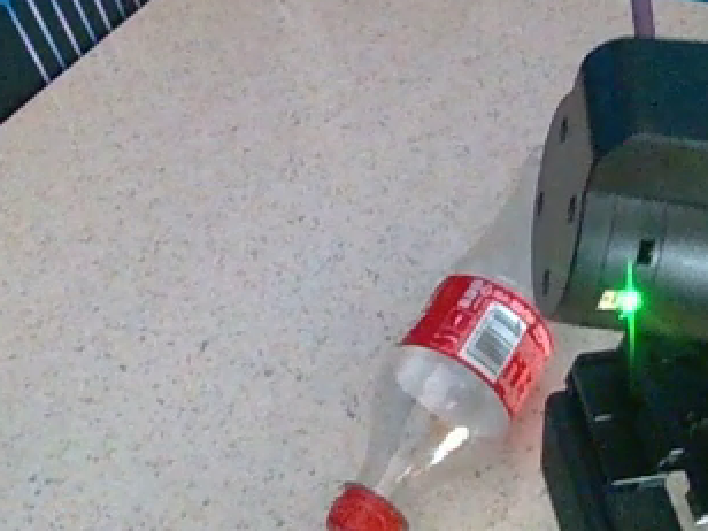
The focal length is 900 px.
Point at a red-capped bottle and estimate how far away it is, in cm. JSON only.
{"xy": [472, 357], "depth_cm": 38.8}
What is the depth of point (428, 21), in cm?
68.0
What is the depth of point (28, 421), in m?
0.479
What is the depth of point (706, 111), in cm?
18.6
